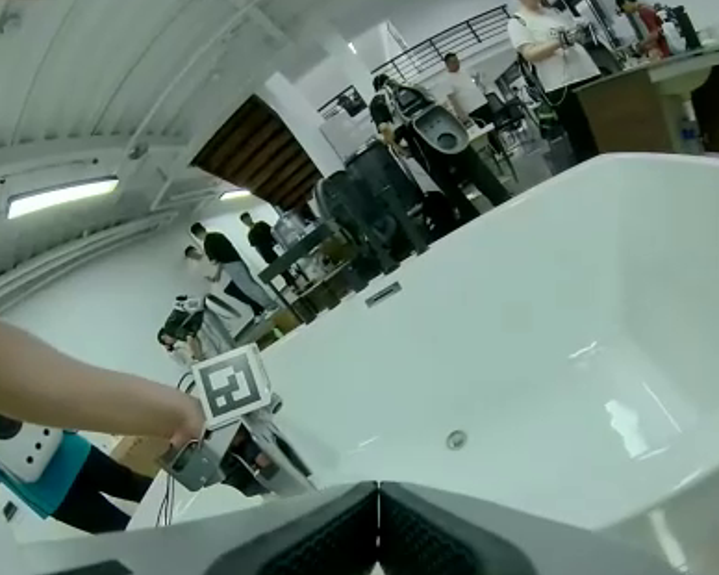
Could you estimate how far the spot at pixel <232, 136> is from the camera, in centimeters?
Around 353cm
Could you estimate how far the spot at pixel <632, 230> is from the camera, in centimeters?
Around 52cm
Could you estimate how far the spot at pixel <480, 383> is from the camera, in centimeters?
Around 73cm
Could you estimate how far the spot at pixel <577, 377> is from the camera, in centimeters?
Around 57cm
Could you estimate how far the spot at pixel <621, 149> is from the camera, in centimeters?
Around 88cm
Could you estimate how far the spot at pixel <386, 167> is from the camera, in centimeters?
Around 323cm
